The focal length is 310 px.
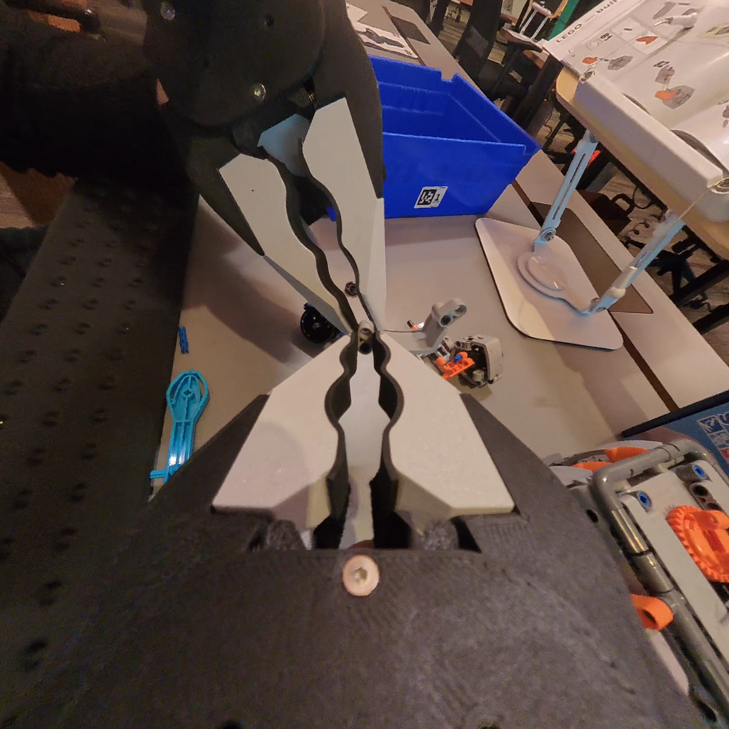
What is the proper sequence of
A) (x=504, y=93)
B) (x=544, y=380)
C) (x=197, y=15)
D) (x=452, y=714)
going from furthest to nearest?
(x=504, y=93), (x=544, y=380), (x=197, y=15), (x=452, y=714)

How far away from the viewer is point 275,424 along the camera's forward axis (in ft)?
0.27

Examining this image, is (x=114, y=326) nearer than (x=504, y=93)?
Yes

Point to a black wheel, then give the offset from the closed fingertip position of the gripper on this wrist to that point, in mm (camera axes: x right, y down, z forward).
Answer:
[315, 325], offset (-42, -18, 106)

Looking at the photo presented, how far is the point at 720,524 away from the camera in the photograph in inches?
5.12

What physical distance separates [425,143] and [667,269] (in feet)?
8.91

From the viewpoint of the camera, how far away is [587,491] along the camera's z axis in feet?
0.46

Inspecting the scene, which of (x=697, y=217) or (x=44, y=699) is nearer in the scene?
(x=44, y=699)

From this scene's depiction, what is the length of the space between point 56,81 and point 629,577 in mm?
452

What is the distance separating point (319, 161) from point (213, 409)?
175mm

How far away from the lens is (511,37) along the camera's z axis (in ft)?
6.61

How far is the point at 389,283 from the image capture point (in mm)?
343

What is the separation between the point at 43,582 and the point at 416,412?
194 millimetres

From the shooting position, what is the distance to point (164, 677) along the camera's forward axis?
0.04 m

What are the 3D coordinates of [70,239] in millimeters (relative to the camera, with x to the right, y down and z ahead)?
(-233, -100, 243)

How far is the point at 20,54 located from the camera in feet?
0.70

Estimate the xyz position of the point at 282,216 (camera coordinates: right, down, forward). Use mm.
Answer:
(-38, -69, 144)

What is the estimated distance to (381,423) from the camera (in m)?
0.25
